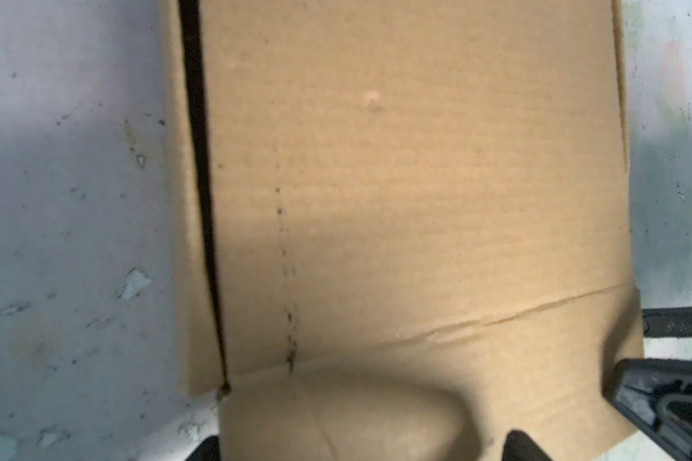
Determine how far the end effector tips are from the cardboard at (408, 299). [meters]
Answer:
0.038 m
